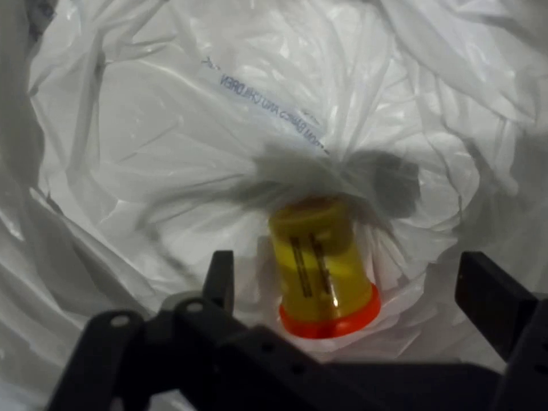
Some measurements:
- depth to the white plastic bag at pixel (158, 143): 21.0 centimeters.
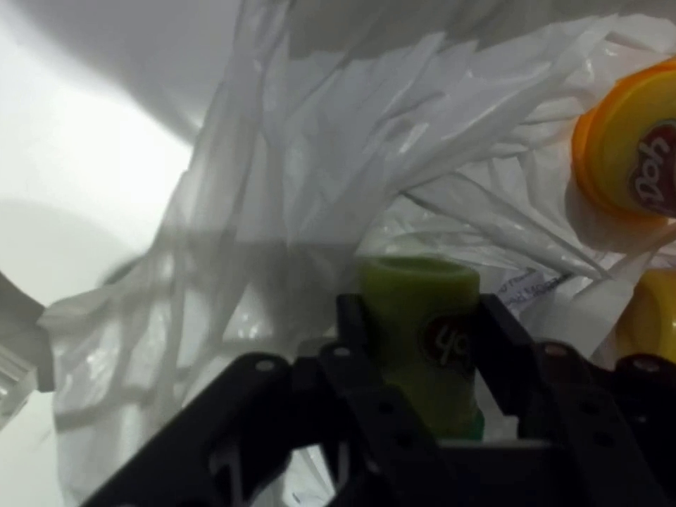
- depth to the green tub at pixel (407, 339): 14.5 centimeters.
